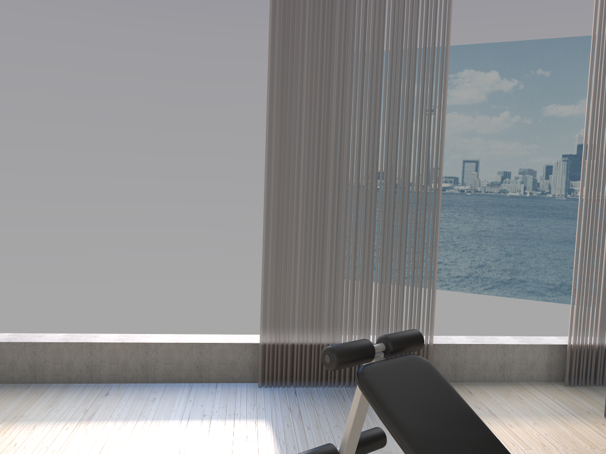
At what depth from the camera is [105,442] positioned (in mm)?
2533

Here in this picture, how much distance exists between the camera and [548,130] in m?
29.3

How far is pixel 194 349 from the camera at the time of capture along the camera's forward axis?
329 cm

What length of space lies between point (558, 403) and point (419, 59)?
227 centimetres

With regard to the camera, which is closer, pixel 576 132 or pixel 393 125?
pixel 393 125

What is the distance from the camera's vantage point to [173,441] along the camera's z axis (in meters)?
2.57

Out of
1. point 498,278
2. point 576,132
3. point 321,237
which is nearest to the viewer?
point 321,237

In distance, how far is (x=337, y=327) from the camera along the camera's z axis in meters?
3.33

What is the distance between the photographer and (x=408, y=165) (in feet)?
10.7

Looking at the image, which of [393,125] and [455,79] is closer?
[393,125]

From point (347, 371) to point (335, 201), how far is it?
108 centimetres

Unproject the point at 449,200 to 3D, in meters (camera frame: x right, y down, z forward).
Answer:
(8.85, -1.59, 31.72)

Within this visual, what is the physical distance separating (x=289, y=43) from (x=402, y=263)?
151 cm

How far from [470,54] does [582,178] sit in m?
30.1

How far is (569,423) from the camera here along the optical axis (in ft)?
9.60

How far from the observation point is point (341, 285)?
3272 mm

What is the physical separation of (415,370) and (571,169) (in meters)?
31.0

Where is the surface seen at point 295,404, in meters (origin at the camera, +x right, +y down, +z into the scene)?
(-0.04, 1.03, 3.05)

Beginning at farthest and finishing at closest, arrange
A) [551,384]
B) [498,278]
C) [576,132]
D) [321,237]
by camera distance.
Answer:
[498,278], [576,132], [551,384], [321,237]

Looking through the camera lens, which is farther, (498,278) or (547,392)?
(498,278)

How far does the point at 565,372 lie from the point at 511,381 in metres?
0.39

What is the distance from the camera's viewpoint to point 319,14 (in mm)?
3125

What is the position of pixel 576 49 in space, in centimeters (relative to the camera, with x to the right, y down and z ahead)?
(1487, -963, 2851)
